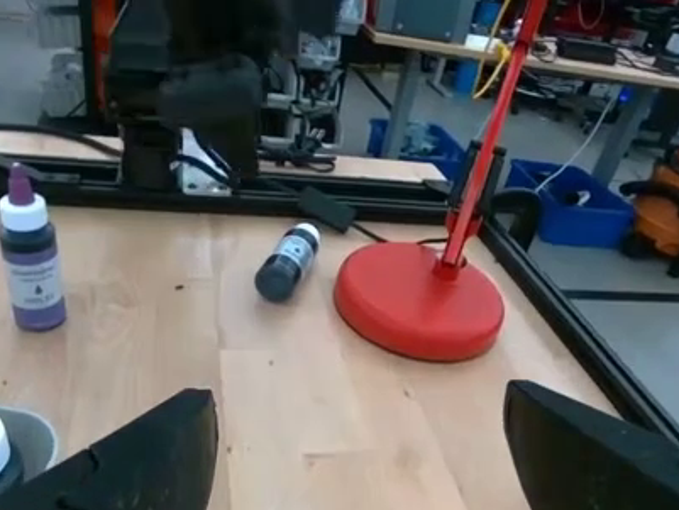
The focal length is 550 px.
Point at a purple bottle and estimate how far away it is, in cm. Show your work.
Location: (29, 255)
Edge pixels: (15, 163), (42, 330)
Size in pixels = √((42 - 15)² + (330 - 163)²) = 169 px
Actual size ≈ 11.5 cm
Distance from the camera = focal length · actual size / size in pixels = 550 · 11.5 / 169 = 37.4 cm
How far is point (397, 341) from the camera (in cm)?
42.1
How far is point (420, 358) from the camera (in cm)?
42.0
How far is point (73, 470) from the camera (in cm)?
6.7
